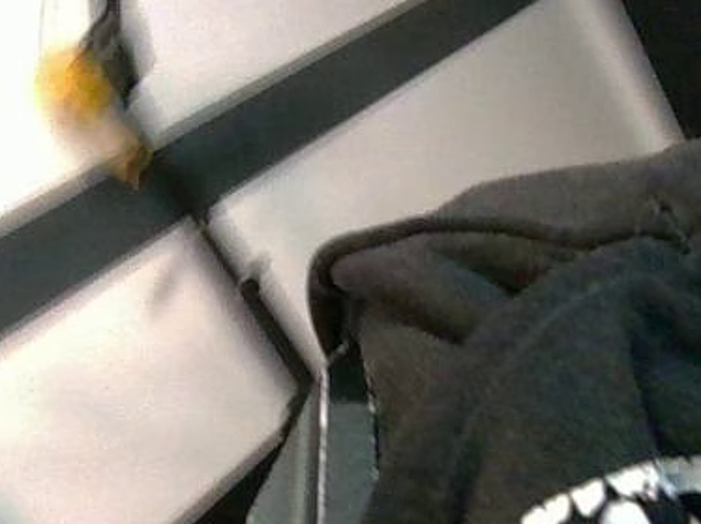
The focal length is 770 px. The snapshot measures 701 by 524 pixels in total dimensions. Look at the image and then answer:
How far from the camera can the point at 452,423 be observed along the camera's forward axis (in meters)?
0.063

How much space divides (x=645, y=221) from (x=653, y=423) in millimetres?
21

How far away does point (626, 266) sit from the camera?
2.69 inches

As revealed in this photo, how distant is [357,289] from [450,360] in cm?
2.4

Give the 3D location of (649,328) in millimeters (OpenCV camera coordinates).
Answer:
(26, 6, 66)

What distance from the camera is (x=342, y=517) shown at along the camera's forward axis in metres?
0.067

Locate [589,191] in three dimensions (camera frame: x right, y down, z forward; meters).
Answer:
(0.025, -0.007, 0.080)

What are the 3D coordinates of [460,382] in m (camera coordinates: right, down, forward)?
(0.009, 0.010, 0.064)

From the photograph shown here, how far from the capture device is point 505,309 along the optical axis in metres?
0.068

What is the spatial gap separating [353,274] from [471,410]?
0.104ft

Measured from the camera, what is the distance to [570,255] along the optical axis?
75 millimetres

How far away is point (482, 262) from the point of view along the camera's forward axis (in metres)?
0.082

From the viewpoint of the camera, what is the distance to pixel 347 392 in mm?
79

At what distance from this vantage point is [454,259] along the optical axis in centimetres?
8.3

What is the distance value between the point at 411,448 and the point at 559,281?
0.020 m

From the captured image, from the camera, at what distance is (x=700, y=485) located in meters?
0.062
